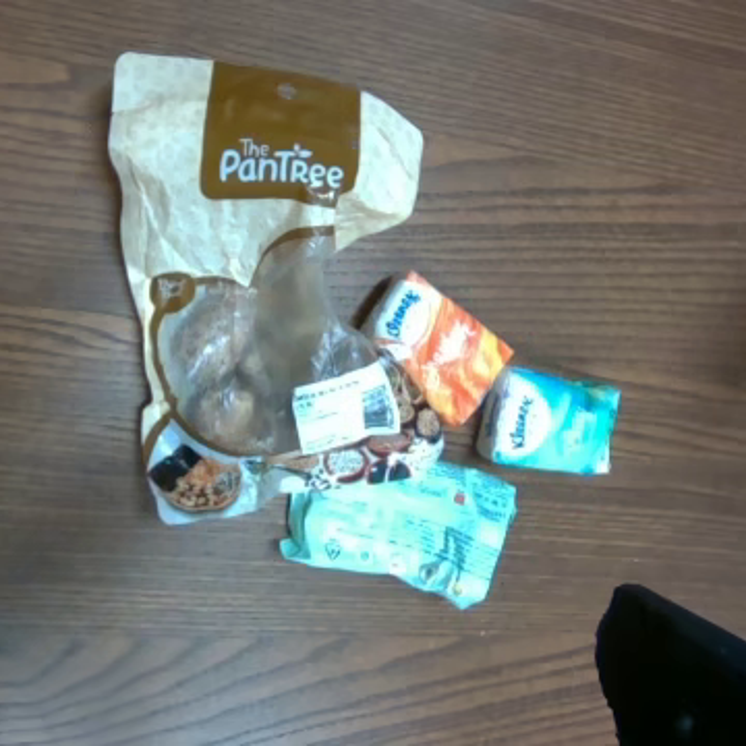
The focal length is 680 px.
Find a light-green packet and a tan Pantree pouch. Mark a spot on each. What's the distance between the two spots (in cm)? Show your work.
Light-green packet: pixel (413, 529), depth: about 34.5 cm
Tan Pantree pouch: pixel (266, 158), depth: about 28.7 cm
Offset in the image plane: about 18.7 cm
Depth offset = 34.5 - 28.7 = 5.8 cm
Straight-line distance = sqrt(offset in the image plane^2 + depth offset^2) = sqrt(18.7^2 + 5.8^2) = 19.6 cm
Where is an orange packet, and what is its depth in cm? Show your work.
Location: (450, 353)
Edge pixels: (378, 304), (486, 392)
Size in the image = sqrt((486 - 378)^2 + (392 - 304)^2) = 139 px
Real size: about 7.6 cm
Depth = focal length * real size / size in the image = 680 * 7.6 / 139 = 37.2 cm
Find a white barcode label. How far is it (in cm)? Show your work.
Location: (345, 407)
Edge pixels: (296, 420), (393, 396)
Size in the image = sqrt((393 - 296)^2 + (420 - 396)^2) = 100 px
Real size: about 4.6 cm
Depth = focal length * real size / size in the image = 680 * 4.6 / 100 = 31.3 cm
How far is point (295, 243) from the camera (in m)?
0.299
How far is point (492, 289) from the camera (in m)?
0.390
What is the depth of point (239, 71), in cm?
29.8
